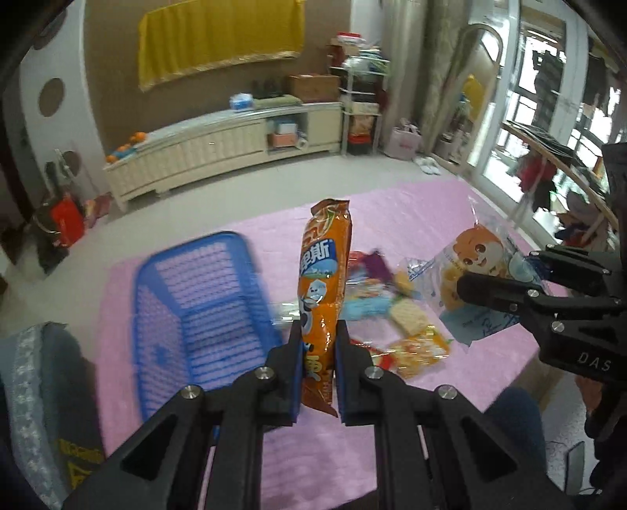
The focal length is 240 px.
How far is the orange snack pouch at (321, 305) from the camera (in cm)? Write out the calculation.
Actual size ~ 2.0 cm
Edge pixels: (299, 304), (341, 307)
Size in pixels = sqrt((341 - 299)**2 + (307 - 304)**2) = 42 px
Distance = focal length * actual size / size in pixels = 240 * 2.0 / 42 = 11.4 cm
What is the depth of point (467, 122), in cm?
201.7
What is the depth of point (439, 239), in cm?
50.8
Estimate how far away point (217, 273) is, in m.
0.349
